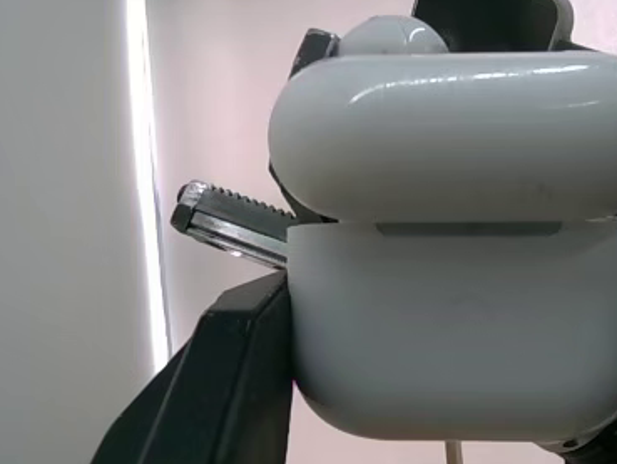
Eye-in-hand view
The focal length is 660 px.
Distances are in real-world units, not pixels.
Q: Between the spot at pixel x=597, y=446 and the spot at pixel x=403, y=377, what's the distance?
A: Approximately 19 cm
Q: Camera distance of the spot at pixel x=403, y=377?
A: Approximately 9 cm
Q: So how far away from us is the spot at pixel x=524, y=397 in this picture?
A: Approximately 8 cm
